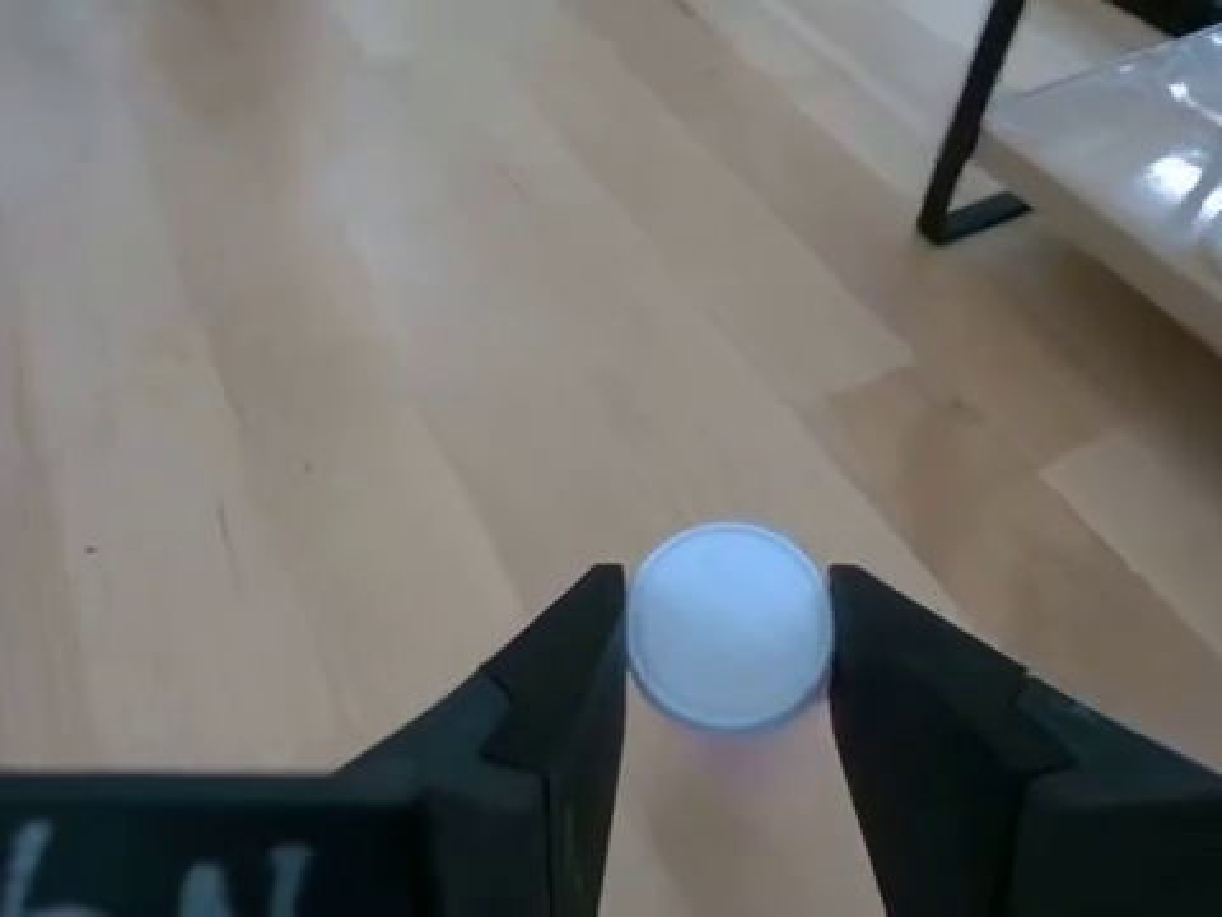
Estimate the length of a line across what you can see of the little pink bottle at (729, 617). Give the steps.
Actual span ≈ 2.5 cm
Opposite edges: (729, 523), (729, 732)
Span in the image = 732 - 523 = 209 px
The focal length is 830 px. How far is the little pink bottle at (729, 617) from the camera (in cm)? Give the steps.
Distance = focal length · actual span / span in the image = 830 · 2.5 / 209 = 9.9 cm
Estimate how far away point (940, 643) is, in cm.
8.0
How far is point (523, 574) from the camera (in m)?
0.207
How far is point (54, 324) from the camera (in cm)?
25.1
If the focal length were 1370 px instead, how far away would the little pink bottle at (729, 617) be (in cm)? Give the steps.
Distance = focal length · actual span / span in the image = 1370 · 2.5 / 209 = 16.4 cm
